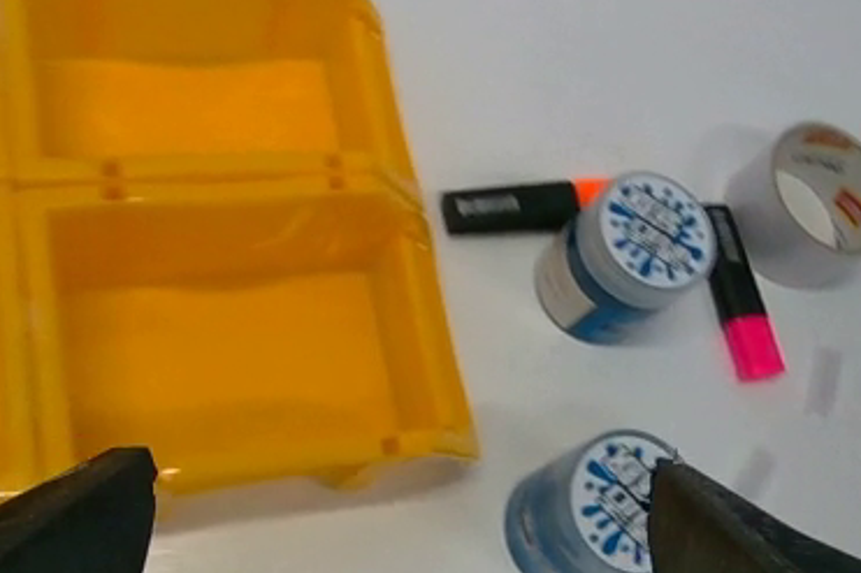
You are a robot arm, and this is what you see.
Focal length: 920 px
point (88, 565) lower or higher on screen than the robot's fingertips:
Lower.
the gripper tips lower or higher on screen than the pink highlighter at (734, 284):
Lower.
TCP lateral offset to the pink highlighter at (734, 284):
Right: 170 mm.
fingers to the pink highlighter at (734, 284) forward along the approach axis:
276 mm.
